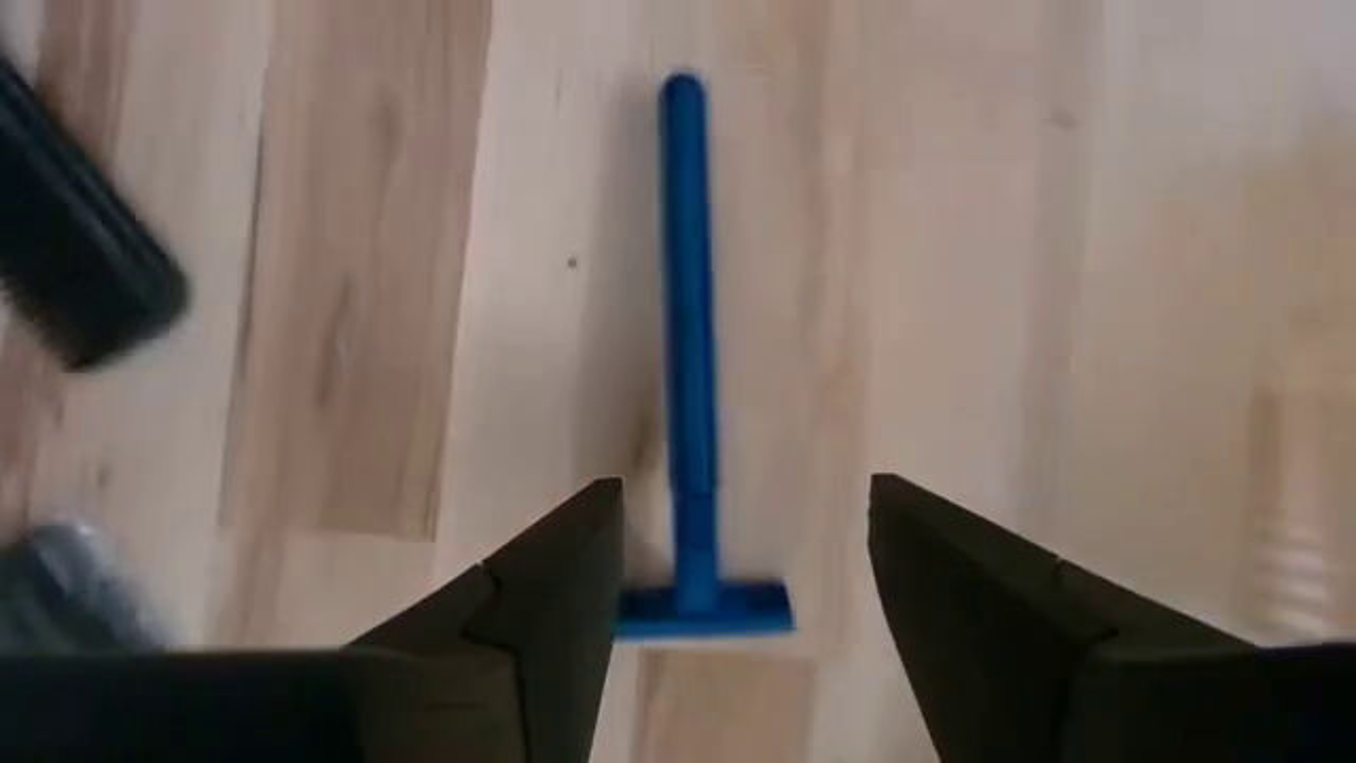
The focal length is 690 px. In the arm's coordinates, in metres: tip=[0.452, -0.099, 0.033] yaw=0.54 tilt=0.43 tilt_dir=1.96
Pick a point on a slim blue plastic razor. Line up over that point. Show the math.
Slim blue plastic razor: at (685, 350)
Where the gripper would land: (729, 482)
Error right in the image ≈ -0.010 m
Error up in the image ≈ 0.026 m
Image right, in the arm's axes = (cos(yaw), sin(yaw)) = (cos(0.54), sin(0.54)) = (0.858, 0.514)
Image up, in the arm's axes = (-sin(yaw), cos(yaw)) = (-0.514, 0.858)
Move = error right × image right + error up × image up = -0.010 × (0.858, 0.514) + 0.026 × (-0.514, 0.858) = (-0.022, 0.017) m
Goal = tip + move = (0.452, -0.099) + (-0.022, 0.017) = (0.430, -0.082) m
Length of the move = √((-0.022)² + 0.017²) = 0.028 m
Lined up before moving (within 0.02 m)? 0.028 ≥ 0.02, so no
